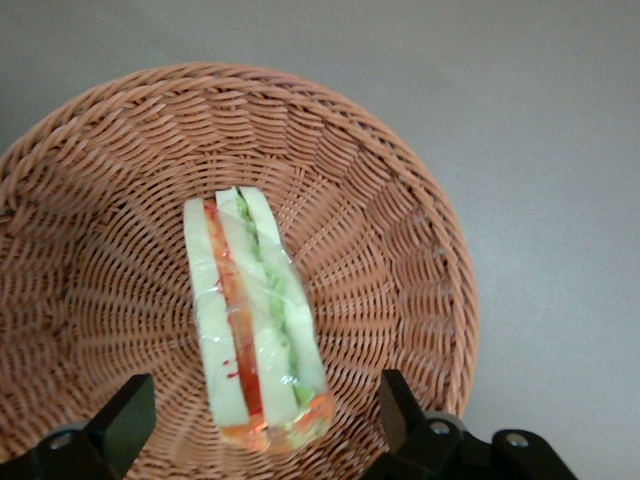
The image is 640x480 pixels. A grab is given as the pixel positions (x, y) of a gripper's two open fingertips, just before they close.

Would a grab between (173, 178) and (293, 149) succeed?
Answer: No

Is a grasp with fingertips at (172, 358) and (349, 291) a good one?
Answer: Yes

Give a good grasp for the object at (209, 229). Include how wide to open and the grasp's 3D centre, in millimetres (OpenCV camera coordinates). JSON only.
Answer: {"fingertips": [[183, 336], [328, 284]], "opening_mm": 71, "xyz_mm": [-31, 30, 179]}

